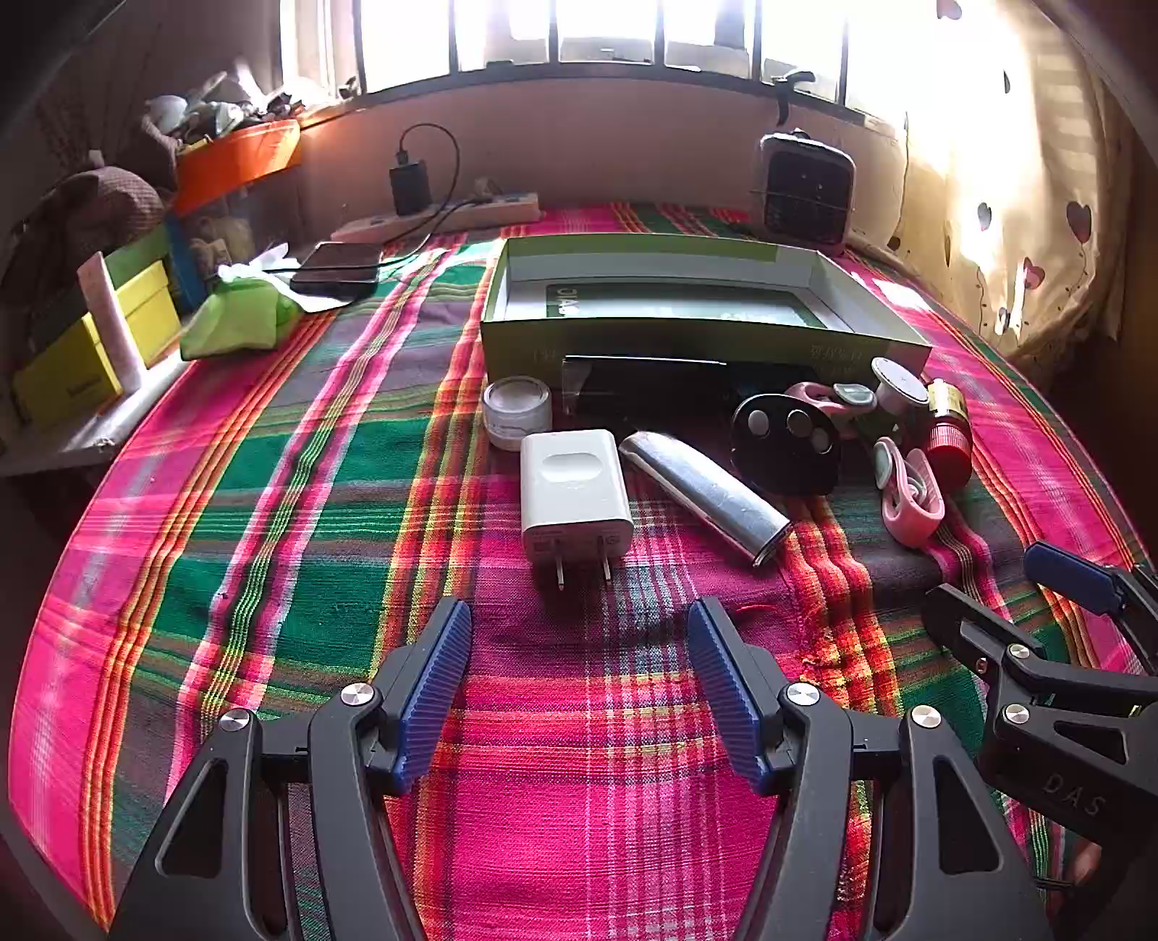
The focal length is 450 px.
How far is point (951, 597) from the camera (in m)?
0.10
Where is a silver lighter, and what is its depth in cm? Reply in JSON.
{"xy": [689, 475], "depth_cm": 15.0}
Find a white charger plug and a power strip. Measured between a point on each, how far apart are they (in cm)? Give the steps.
White charger plug: pixel (577, 514), depth ≈ 12.8 cm
Power strip: pixel (520, 207), depth ≈ 43.0 cm
Difference in the image plane ≈ 33.6 cm
Depth difference = 43.0 − 12.8 = 30.2 cm
Total distance = √(difference in the image plane² + depth difference²) = √(33.6² + 30.2²) = 45.2 cm
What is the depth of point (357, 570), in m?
0.14
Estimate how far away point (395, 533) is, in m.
0.15
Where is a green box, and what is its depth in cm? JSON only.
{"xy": [624, 292], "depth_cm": 27.8}
